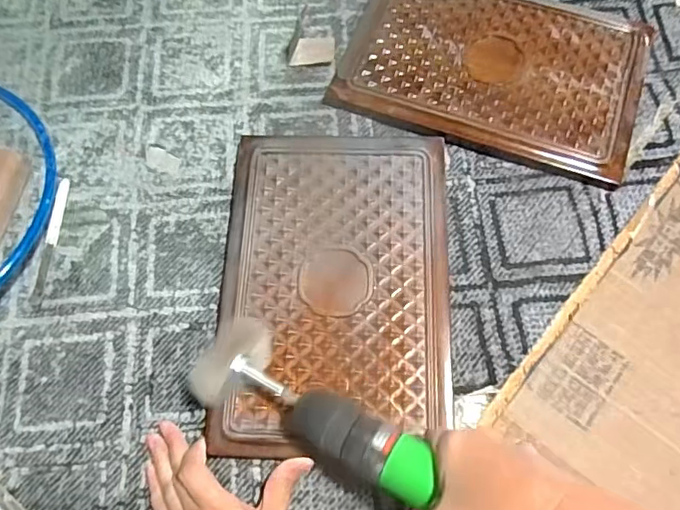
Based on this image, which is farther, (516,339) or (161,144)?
(161,144)

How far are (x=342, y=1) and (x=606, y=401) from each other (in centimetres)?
107.8

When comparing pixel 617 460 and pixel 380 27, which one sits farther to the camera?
pixel 617 460

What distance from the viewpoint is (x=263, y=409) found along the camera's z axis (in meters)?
0.457

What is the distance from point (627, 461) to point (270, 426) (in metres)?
1.065

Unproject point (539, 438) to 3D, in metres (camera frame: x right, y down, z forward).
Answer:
(0.456, 0.419, 1.217)

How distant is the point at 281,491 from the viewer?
1.411 ft

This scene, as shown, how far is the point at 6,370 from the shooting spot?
49.5 cm

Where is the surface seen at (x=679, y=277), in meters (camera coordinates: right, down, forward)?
(0.863, 0.058, 1.356)

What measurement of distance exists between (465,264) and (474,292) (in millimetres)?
30

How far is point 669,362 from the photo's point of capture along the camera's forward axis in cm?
127.7

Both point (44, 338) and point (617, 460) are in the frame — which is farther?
point (617, 460)

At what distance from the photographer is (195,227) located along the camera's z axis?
539 millimetres

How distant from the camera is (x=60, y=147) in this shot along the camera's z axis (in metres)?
0.567

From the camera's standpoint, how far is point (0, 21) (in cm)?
63.0

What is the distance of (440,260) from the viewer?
496mm

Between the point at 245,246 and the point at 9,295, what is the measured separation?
234 millimetres

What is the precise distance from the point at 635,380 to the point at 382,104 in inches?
41.66

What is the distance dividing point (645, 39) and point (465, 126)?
9.19 inches

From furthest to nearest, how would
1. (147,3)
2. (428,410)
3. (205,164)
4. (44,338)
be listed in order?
(147,3) > (205,164) > (44,338) > (428,410)

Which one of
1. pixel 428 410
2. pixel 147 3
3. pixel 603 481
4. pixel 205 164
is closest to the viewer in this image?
pixel 428 410

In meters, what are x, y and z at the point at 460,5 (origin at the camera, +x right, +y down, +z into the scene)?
(0.136, -0.284, 0.605)

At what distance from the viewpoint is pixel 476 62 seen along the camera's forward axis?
582mm
